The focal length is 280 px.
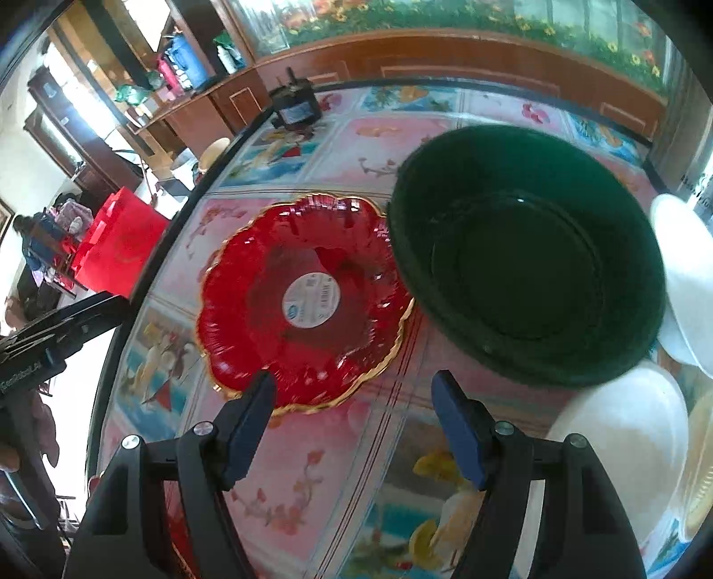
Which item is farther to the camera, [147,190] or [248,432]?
[147,190]

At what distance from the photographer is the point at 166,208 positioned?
69.76 inches

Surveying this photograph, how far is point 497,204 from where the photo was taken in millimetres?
181

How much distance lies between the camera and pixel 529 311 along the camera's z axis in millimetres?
149

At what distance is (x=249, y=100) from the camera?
0.953m

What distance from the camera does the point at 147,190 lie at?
2.145 metres

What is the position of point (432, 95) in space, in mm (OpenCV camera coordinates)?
(105, -274, 280)

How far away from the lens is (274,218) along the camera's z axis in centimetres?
20.8

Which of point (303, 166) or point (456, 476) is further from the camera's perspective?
point (303, 166)

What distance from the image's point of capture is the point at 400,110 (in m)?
0.278

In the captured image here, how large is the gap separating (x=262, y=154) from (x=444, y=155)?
255 mm

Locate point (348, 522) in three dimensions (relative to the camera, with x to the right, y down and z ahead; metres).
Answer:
(-0.003, 0.134, 0.127)

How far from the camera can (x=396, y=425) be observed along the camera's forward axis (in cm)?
14.8

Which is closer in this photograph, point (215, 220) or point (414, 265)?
point (414, 265)

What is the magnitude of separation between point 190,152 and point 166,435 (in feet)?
6.190

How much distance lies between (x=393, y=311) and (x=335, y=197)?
10.0 centimetres

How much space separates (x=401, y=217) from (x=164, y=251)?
11.96 inches

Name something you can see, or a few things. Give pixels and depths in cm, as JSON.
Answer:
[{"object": "dark green bowl", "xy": [526, 254], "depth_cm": 16.3}, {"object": "red scalloped plate", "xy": [308, 303], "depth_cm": 19.5}]
